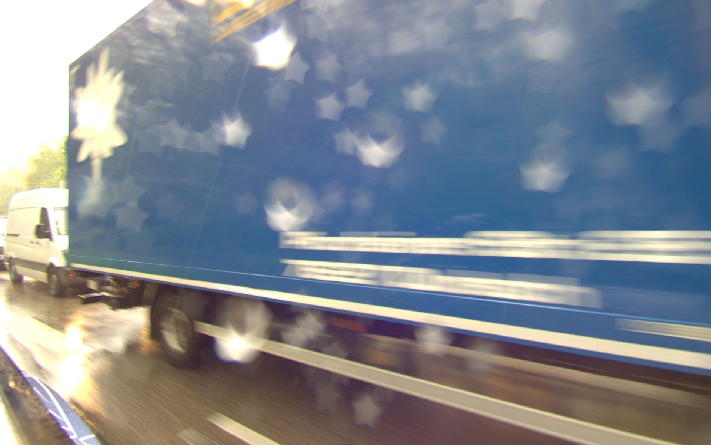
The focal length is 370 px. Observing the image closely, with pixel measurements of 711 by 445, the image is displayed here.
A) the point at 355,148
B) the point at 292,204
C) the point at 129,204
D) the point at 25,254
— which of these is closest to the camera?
the point at 355,148

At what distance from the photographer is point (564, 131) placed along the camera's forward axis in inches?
66.5

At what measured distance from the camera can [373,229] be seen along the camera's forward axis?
2.28 m

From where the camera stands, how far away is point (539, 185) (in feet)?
5.71

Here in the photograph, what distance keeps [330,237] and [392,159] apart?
64 centimetres

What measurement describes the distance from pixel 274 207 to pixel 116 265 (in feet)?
9.79

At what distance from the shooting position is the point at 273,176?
111 inches

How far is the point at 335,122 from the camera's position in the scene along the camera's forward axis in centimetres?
240

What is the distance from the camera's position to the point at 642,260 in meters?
1.49

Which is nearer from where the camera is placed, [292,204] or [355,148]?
[355,148]

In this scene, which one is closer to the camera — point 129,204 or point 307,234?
point 307,234

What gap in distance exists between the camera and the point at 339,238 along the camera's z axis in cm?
234

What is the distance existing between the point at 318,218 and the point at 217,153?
1.32 m

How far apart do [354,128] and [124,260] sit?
3.43 metres

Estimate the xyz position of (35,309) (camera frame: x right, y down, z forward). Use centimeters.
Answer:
(-771, 209, 905)

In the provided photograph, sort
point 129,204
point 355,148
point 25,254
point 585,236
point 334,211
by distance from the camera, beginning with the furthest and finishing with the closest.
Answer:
point 25,254, point 129,204, point 334,211, point 355,148, point 585,236

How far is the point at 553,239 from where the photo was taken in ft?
5.57

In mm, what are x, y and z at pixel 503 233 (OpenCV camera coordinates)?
(760, 56, 1833)

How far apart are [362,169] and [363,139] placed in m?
0.18

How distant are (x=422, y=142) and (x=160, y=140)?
296 centimetres

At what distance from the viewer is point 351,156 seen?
2.42 meters

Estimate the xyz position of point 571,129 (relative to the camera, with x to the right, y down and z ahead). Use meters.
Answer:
(1.01, -0.40, 1.67)

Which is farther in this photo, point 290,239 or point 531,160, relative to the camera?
point 290,239
